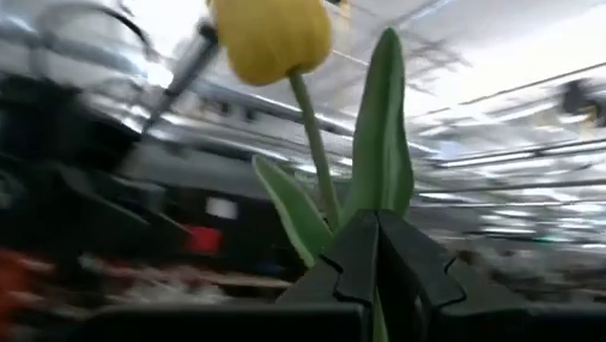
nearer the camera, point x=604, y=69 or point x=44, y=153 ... Point x=44, y=153.
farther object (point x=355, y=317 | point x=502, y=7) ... Point x=502, y=7.
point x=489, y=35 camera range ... 9 feet.
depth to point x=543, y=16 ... 8 feet.
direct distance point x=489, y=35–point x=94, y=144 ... 10 feet.
